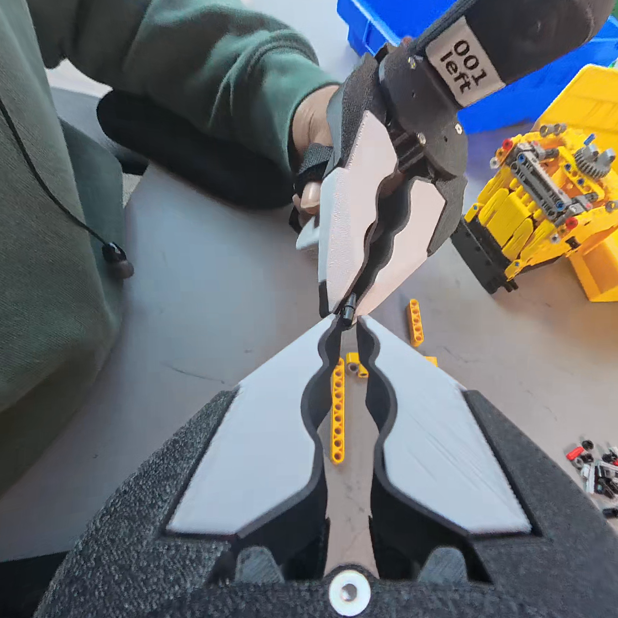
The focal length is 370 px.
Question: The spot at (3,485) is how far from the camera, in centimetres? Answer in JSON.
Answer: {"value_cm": 19.3}

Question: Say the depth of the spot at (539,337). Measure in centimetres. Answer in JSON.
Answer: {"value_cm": 30.5}

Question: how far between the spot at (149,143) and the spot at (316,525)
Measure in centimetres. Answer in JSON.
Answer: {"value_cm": 33.5}

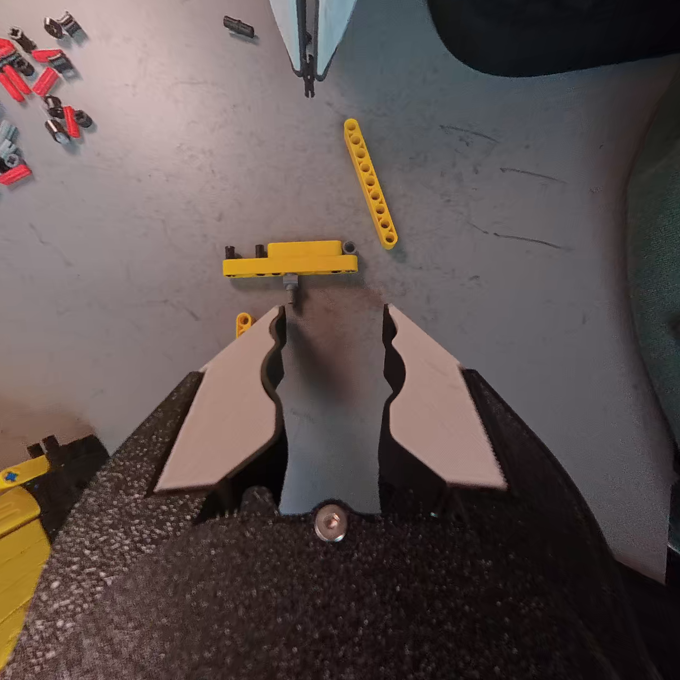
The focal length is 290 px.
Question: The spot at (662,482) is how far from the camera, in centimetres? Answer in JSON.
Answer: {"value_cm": 15.5}

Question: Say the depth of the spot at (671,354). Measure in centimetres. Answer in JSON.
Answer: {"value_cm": 13.7}

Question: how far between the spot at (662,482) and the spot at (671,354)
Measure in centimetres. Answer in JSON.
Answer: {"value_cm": 7.3}

